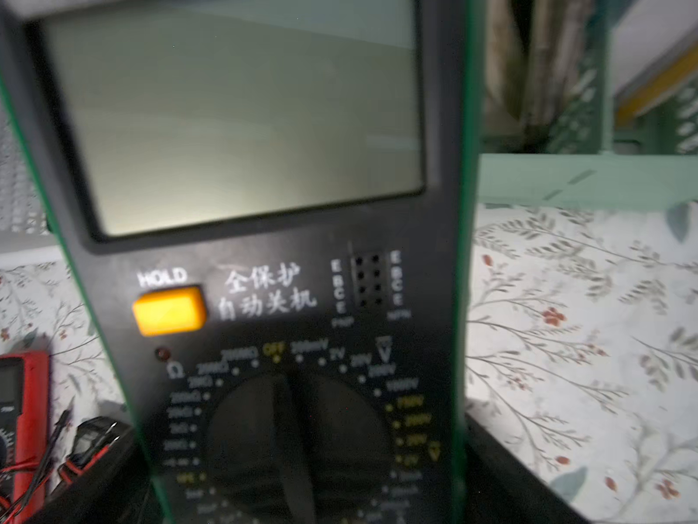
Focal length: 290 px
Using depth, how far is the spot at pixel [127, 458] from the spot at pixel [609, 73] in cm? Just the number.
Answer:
27.9
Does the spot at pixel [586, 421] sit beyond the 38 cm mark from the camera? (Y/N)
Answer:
N
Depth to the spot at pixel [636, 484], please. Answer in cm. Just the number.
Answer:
25.3
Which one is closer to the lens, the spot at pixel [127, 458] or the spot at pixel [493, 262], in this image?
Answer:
spot at pixel [127, 458]
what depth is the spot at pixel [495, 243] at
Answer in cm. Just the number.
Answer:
28.6
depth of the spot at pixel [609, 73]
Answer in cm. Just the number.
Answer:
19.2
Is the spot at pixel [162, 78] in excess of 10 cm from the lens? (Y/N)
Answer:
N
